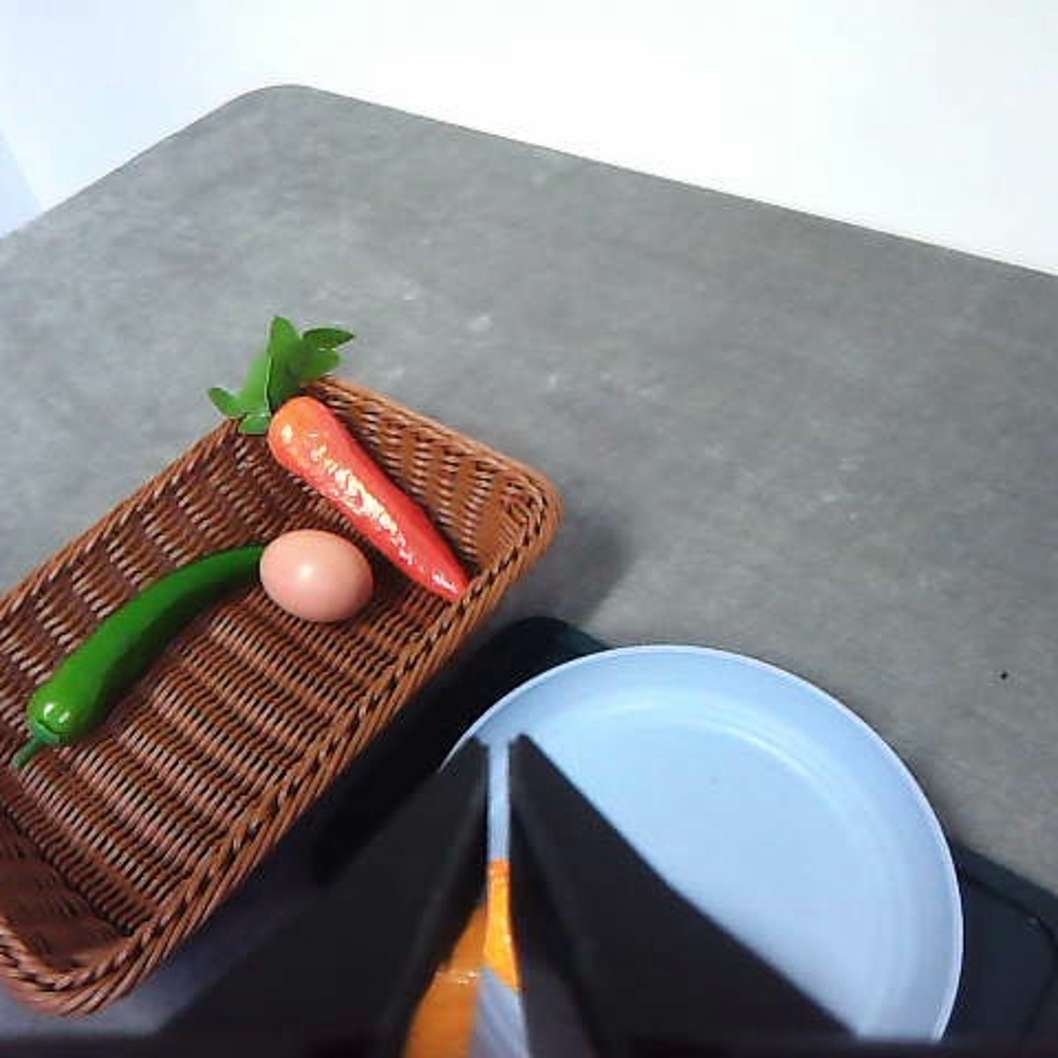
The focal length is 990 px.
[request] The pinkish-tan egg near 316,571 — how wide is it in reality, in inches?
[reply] roughly 2.1 inches
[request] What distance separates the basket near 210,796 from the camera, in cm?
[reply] That's 44.0 centimetres.
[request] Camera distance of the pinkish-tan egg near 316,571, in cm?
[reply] It's 46.7 centimetres away.
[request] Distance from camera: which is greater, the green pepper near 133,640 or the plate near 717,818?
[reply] The green pepper sits farther back.
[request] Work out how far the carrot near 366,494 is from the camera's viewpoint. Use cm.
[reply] The camera is 49.6 centimetres from the carrot near 366,494.
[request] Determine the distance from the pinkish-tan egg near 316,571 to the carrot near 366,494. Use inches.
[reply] I'd say 2.0 inches.
